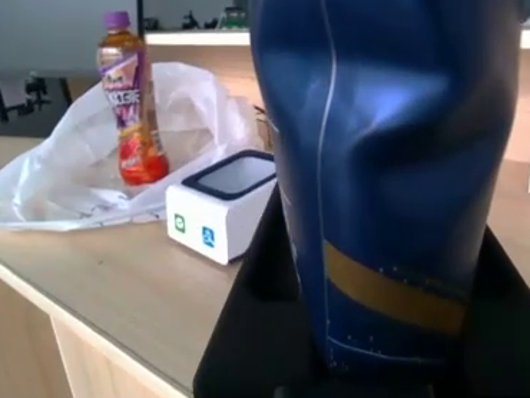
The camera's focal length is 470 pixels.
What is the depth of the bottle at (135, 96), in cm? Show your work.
Physical size ≈ 5.2 cm
Edge pixels: (109, 102), (151, 93)
Apparent size = √((151 - 109)² + (102 - 93)²) = 43 px
Depth = focal length × physical size / apparent size = 470 × 5.2 / 43 = 56.8 cm
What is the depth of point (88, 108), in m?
0.646
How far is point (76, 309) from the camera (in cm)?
37.5
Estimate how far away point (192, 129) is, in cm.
70.0
